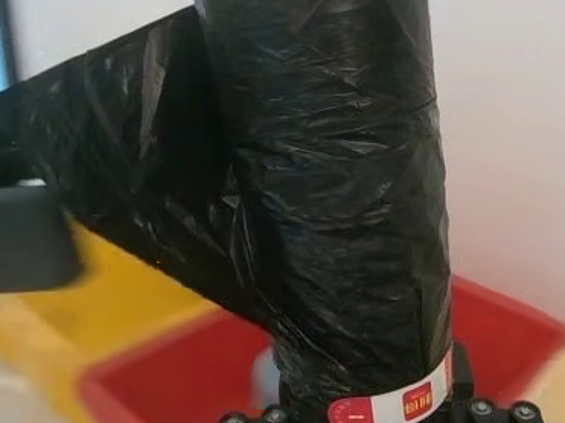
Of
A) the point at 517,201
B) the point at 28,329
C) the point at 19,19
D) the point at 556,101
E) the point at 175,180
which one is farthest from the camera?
the point at 19,19

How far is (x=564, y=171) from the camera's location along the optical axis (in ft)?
1.278

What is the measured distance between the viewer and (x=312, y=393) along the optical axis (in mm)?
136

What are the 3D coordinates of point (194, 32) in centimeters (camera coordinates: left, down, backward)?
(1.6, -3.4, -11.8)

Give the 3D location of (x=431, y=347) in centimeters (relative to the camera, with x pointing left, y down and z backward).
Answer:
(-3.3, 3.1, -13.0)

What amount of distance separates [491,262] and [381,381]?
0.349 meters

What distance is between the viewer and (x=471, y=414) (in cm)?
14.1

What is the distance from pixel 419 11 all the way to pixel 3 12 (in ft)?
3.106

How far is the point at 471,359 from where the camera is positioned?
0.396 meters

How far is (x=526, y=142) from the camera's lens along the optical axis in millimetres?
404

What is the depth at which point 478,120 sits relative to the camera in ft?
1.404

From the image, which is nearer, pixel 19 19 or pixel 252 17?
pixel 252 17

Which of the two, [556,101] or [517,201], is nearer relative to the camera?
[556,101]

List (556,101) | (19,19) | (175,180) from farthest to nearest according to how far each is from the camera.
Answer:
1. (19,19)
2. (556,101)
3. (175,180)

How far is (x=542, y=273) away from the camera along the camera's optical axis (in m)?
0.420

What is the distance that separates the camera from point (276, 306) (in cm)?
13.0

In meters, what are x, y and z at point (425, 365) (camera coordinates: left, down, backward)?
(-0.032, 0.035, -0.130)

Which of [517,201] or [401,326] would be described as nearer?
[401,326]

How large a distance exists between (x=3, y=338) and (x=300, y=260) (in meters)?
0.335

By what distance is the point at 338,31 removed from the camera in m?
0.103

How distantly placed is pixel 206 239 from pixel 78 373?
21.7 cm

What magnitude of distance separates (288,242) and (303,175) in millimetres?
15

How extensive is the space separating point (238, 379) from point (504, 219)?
0.735 ft
